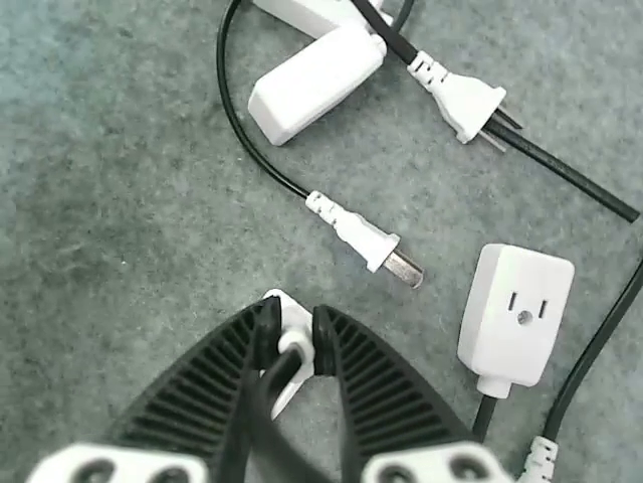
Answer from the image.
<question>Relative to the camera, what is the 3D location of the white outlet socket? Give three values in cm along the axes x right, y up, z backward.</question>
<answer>(7.2, -2.9, -16.7)</answer>
